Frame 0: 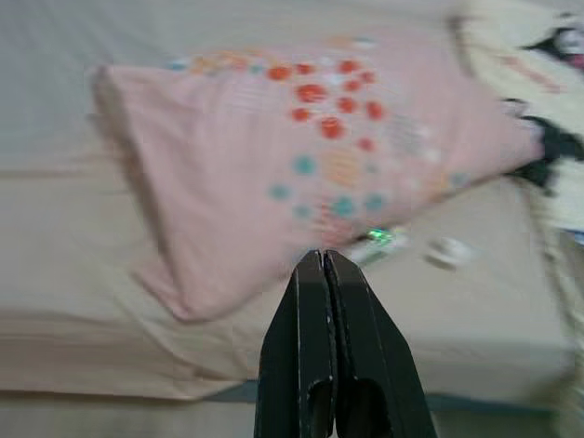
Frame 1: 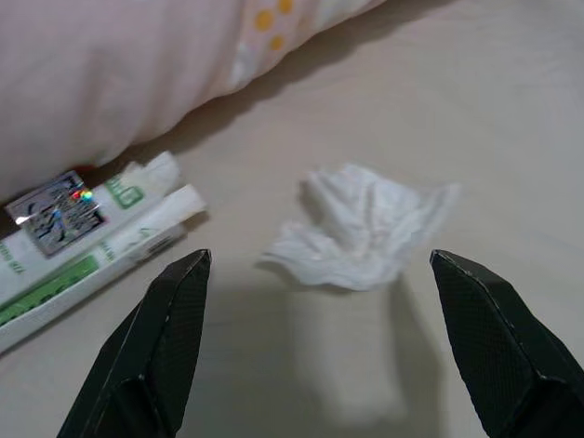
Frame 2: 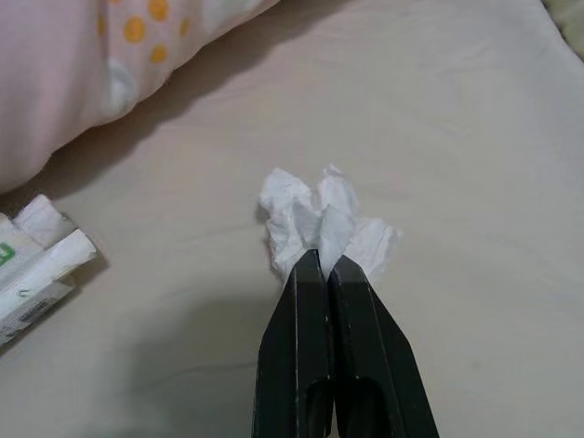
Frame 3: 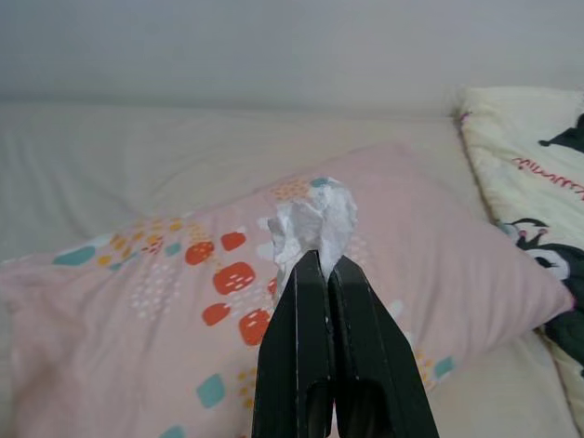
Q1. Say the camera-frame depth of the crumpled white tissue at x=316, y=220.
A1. 11.0cm

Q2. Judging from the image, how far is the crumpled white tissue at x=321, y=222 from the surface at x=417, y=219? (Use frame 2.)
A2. 4.7cm

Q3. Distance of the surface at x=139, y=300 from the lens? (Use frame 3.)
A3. 40.0cm

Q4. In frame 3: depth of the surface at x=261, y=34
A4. 82.4cm

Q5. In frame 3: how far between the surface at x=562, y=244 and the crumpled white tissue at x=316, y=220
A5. 62.2cm

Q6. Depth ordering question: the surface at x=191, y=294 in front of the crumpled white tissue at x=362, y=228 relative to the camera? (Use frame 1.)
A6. Yes

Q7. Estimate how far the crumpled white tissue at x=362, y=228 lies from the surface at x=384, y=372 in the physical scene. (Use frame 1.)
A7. 5.2cm

